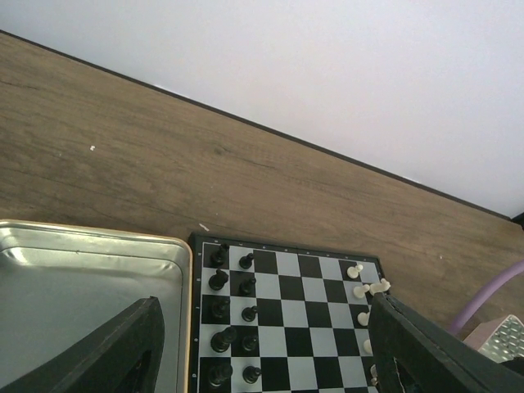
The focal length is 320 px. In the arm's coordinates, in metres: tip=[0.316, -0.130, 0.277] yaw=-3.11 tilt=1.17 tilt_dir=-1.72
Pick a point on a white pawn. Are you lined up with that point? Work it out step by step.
White pawn: at (354, 270)
Going straight down, the gripper lands: below the image
Gap right in the image ≈ 0.234 m
Gap up in the image ≈ 0.175 m
Image right, in the arm's axes = (cos(yaw), sin(yaw)) = (cos(-3.11), sin(-3.11)) = (-1.000, -0.032)
Image up, in the arm's axes = (-sin(yaw), cos(yaw)) = (0.032, -1.000)
Move = gap right × image right + gap up × image up = 0.234 × (-1.000, -0.032) + 0.175 × (0.032, -1.000) = (-0.228, -0.182) m
New position = tip + move = (0.316, -0.130) + (-0.228, -0.182) = (0.088, -0.312) m
Distance to move = √((-0.228)² + (-0.182)²) = 0.292 m
Lined up (within 0.02 m)? 0.292 ≥ 0.02, so no
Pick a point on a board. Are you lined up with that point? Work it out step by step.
Board: at (306, 327)
Going straight down, the gripper lands: below the image
Gap right in the image ≈ 0.154 m
Gap up in the image ≈ 0.090 m
Image right, in the arm's axes = (cos(yaw), sin(yaw)) = (cos(-3.11), sin(-3.11)) = (-1.000, -0.032)
Image up, in the arm's axes = (-sin(yaw), cos(yaw)) = (0.032, -1.000)
Move = gap right × image right + gap up × image up = 0.154 × (-1.000, -0.032) + 0.090 × (0.032, -1.000) = (-0.151, -0.095) m
New position = tip + move = (0.316, -0.130) + (-0.151, -0.095) = (0.165, -0.225) m
Distance to move = √((-0.151)² + (-0.095)²) = 0.178 m
Lined up (within 0.02 m)? 0.178 ≥ 0.02, so no
